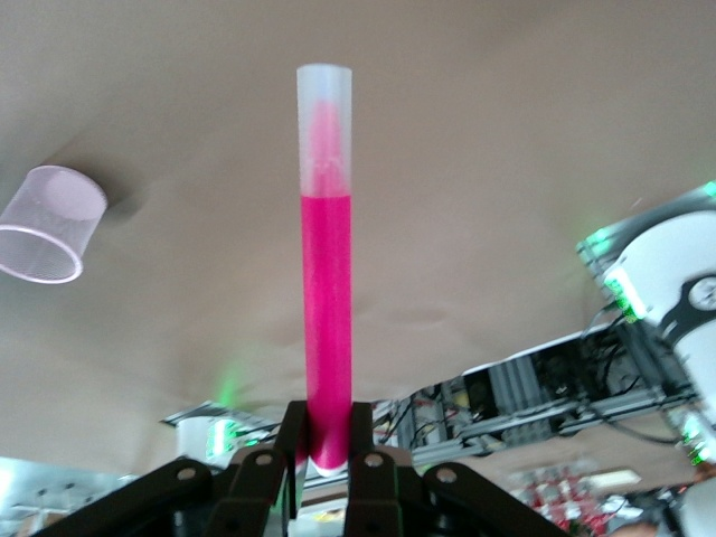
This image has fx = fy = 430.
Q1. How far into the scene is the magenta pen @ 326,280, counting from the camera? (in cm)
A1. 12.5

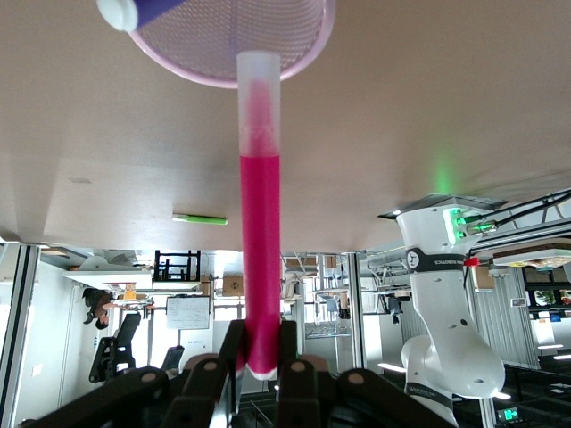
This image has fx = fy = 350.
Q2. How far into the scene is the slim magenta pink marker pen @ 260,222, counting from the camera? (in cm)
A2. 12.8

